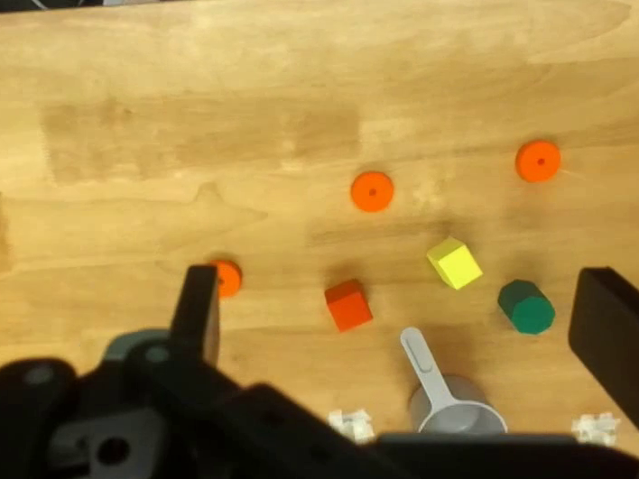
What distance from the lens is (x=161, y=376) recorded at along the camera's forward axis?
0.353ft

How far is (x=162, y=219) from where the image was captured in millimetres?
581

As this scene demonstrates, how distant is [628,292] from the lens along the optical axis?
14.6 cm

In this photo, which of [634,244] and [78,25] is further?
[634,244]

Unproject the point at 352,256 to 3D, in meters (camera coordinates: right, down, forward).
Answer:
(0.029, 0.015, 0.612)

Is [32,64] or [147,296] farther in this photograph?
[147,296]

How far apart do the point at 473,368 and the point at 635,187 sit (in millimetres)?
225

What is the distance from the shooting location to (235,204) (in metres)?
0.583

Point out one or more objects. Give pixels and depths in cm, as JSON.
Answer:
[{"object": "cup", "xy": [458, 406], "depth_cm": 65.2}, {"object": "red block", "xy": [347, 304], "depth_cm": 59.6}]

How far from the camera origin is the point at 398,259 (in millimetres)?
618

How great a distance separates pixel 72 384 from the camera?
10.5cm

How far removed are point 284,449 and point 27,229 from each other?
55.0 centimetres

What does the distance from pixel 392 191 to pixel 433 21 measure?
14.6 centimetres

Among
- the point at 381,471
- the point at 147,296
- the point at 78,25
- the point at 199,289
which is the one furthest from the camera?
the point at 147,296

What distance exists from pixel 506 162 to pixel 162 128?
11.90 inches

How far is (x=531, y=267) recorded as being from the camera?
0.634m

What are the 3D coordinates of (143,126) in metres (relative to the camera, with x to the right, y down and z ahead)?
(-0.150, -0.096, 0.550)

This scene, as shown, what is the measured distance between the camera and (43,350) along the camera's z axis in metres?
0.616
